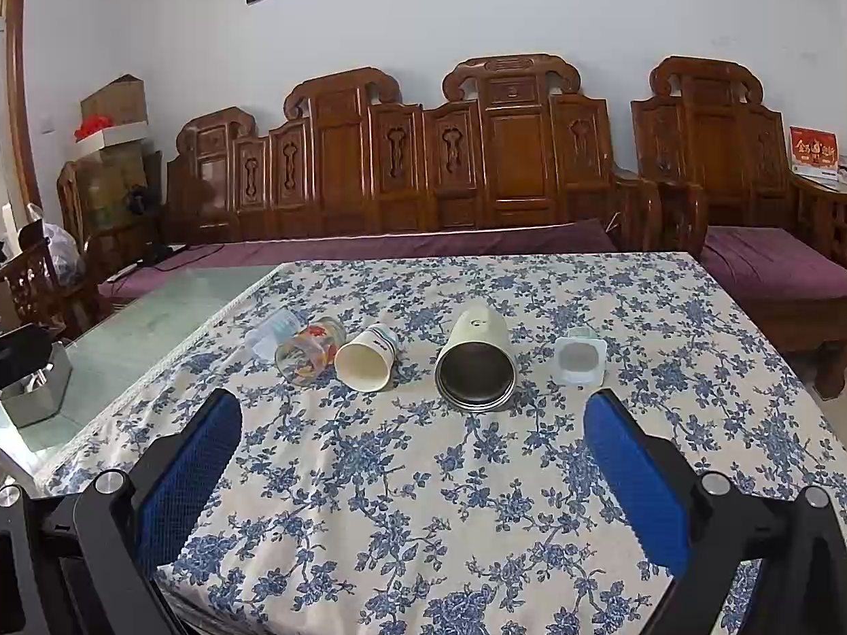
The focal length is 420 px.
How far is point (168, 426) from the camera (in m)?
0.47
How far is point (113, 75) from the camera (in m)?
1.89
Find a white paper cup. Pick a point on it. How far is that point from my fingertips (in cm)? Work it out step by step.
Where the fingertips would meet: pixel (415, 393), depth ≈ 12.9 cm
White paper cup: pixel (364, 360), depth ≈ 51.1 cm
Forward = object depth - fingertip depth = 51.1 - 12.9 = 38.2 cm
Right of the fingertips ≈ -6.1 cm
Down from the fingertips ≈ 6.6 cm
Total distance = sqrt(forward^2 + right^2 + down^2) = sqrt(38.2^2 + (-6.1)^2 + 6.6^2) = 39.2 cm
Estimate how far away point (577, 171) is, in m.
1.40
